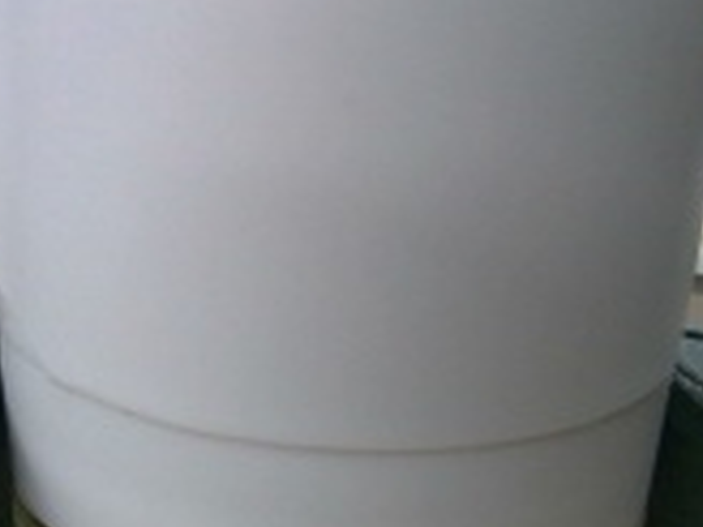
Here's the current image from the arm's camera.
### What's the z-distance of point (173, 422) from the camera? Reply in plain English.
The camera is separated from point (173, 422) by 6 centimetres.

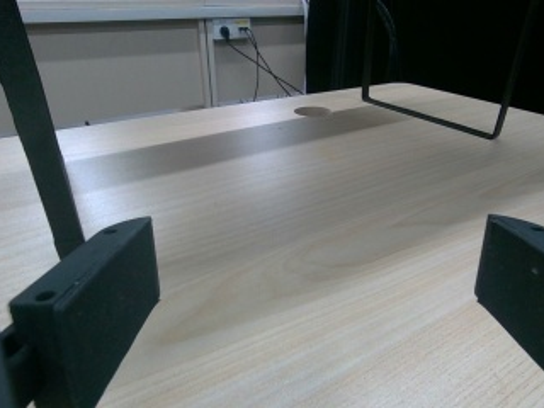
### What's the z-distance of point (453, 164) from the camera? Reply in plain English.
The camera is separated from point (453, 164) by 34 centimetres.

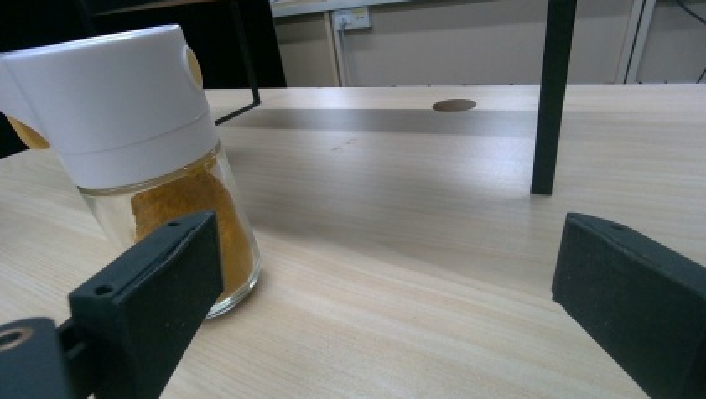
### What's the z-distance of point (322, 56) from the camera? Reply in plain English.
The camera is separated from point (322, 56) by 170 centimetres.

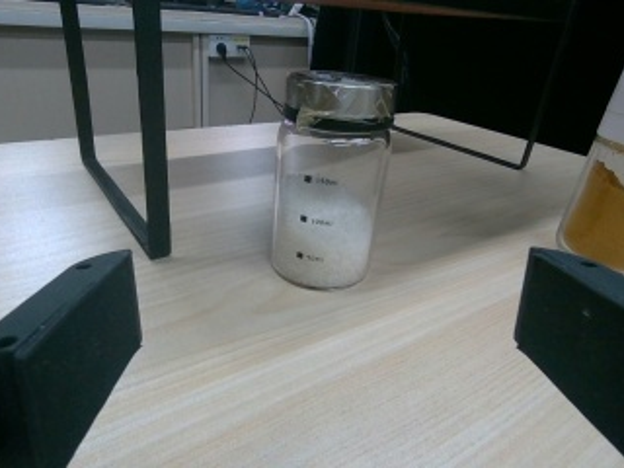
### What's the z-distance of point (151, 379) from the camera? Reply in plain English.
The camera is separated from point (151, 379) by 17 centimetres.

